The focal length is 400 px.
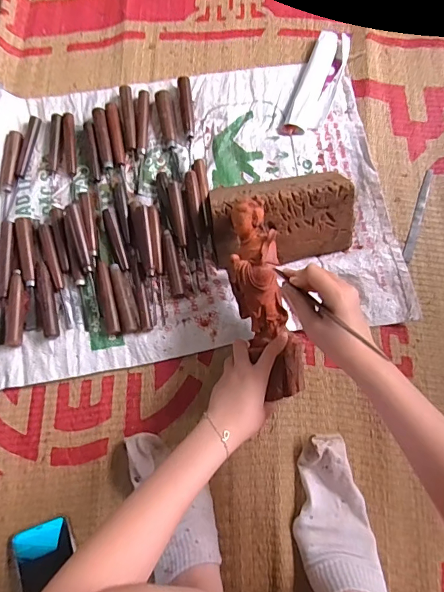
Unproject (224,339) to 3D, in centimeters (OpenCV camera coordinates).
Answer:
(0.4, 6.5, 59.9)

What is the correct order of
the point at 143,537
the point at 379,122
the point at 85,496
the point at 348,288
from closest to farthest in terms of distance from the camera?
the point at 143,537 < the point at 348,288 < the point at 85,496 < the point at 379,122

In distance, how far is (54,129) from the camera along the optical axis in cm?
67.3

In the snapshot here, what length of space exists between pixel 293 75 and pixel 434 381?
21.60 inches

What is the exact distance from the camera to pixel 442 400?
574mm

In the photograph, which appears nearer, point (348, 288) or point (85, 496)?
point (348, 288)

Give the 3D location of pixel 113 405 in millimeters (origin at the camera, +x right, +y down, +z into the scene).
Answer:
(-158, 159, 582)

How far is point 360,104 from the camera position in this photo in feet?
2.21

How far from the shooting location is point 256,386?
48.3 centimetres

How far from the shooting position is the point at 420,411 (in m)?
0.36

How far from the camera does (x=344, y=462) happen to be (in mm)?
532

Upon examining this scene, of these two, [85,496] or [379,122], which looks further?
[379,122]

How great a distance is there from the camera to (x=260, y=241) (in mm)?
524

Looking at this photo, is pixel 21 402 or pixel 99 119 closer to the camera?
pixel 21 402

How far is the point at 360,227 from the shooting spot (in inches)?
24.61

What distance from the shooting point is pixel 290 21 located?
726 millimetres

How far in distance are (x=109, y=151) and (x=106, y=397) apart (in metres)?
0.39

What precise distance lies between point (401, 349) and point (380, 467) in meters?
0.17

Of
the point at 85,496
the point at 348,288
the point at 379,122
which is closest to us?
the point at 348,288

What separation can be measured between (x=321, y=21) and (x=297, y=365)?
621mm

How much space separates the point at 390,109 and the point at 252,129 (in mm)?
236

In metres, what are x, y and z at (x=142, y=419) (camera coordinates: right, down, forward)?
(-0.115, 0.178, 0.577)

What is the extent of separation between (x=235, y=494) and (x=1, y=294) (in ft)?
1.49
